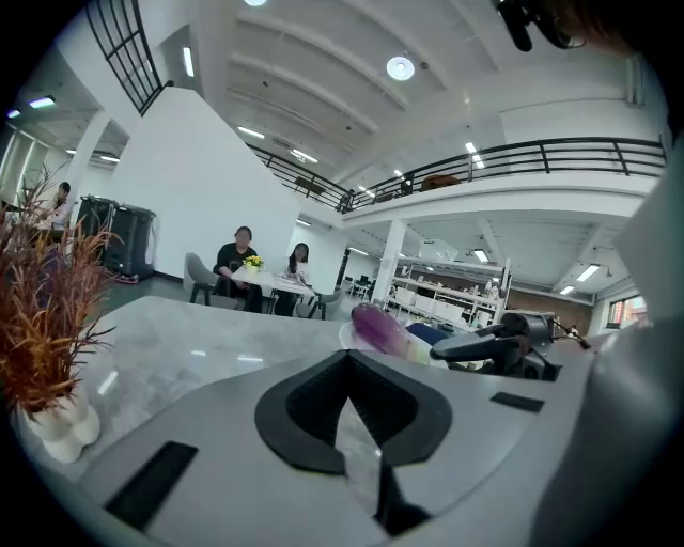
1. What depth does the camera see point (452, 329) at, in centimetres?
I'd estimate 204.8 centimetres.
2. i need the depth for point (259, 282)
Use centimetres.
I'd estimate 121.5 centimetres.
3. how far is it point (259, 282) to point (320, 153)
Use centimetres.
Around 789.1 centimetres, point to point.
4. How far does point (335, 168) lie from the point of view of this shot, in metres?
Around 7.122 metres.
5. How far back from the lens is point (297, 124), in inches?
198.2 inches or so.
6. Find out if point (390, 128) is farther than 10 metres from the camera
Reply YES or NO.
NO
